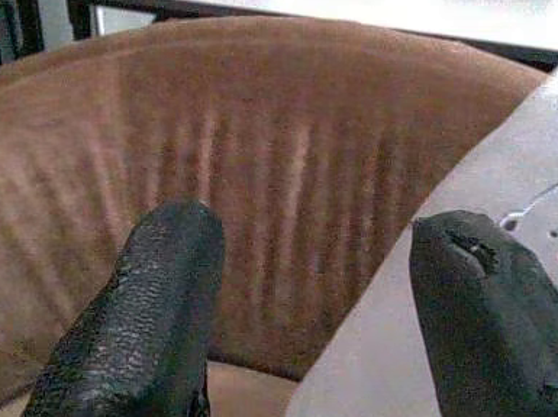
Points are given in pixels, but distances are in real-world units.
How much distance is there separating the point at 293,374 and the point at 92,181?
0.304 metres

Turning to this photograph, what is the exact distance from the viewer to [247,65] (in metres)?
0.628

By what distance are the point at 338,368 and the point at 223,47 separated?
0.370 meters

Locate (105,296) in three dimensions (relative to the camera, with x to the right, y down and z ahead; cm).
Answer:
(-2.2, 1.1, 7.4)

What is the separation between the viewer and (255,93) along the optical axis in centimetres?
61.9

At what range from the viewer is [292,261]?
0.613 meters

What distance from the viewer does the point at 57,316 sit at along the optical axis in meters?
0.624

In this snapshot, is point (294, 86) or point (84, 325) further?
point (294, 86)

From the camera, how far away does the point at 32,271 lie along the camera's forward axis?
1.959ft

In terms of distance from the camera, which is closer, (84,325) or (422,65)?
(84,325)

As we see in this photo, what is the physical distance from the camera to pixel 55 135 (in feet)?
1.973

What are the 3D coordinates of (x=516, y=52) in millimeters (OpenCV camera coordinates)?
(257, -169, 631)

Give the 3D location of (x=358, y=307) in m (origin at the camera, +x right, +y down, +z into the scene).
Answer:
(0.063, 0.079, 0.468)

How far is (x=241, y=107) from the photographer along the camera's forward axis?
61.9 centimetres

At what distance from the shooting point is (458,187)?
0.416 meters

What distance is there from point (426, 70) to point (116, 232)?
14.35 inches

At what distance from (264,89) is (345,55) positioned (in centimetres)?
9.2

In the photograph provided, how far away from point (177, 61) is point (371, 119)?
8.72 inches

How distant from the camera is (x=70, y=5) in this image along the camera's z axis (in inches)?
36.92

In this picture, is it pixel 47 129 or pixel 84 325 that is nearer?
pixel 84 325

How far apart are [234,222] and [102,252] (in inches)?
5.76
